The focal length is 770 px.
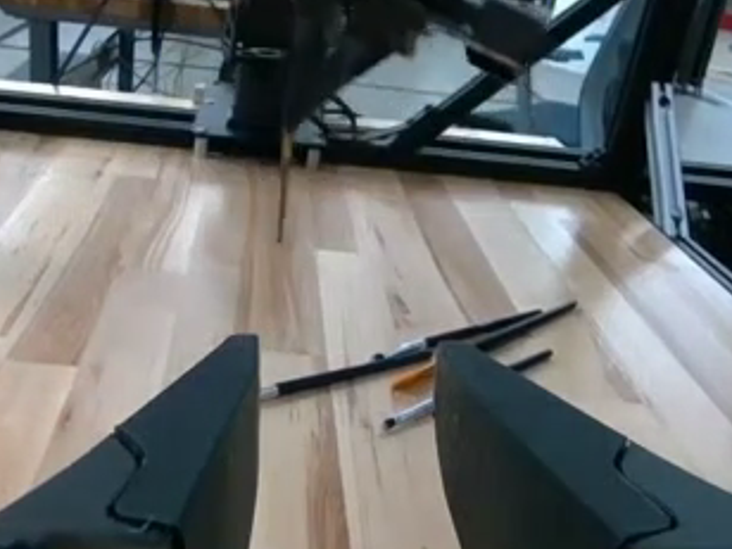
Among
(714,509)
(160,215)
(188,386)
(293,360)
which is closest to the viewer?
(714,509)

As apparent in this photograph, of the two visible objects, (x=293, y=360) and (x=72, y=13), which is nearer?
(x=293, y=360)

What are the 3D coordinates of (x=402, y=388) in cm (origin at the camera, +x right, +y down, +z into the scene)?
(1.9, 6.2, 42.7)

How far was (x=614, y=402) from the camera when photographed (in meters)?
0.45

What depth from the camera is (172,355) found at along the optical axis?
1.375ft

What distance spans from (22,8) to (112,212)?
148.4cm

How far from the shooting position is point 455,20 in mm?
357

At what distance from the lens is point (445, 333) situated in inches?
19.23

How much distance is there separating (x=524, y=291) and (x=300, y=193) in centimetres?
21.8

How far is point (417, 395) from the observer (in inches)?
16.73

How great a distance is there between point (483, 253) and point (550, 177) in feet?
0.74

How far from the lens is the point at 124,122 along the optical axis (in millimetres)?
742

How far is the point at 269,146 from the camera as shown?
743mm

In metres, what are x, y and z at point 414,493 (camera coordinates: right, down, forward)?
(0.021, 0.099, 0.354)

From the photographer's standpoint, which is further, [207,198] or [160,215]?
[207,198]

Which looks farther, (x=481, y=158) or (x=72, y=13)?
(x=72, y=13)

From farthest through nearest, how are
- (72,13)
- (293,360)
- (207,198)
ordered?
(72,13), (207,198), (293,360)

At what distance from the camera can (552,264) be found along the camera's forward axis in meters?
0.62

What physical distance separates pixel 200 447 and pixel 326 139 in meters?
0.70

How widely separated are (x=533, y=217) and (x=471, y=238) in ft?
0.32

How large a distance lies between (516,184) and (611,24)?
0.18 m

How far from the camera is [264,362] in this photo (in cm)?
43.0

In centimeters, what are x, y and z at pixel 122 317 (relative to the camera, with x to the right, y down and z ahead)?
(-14.5, 2.6, 44.7)
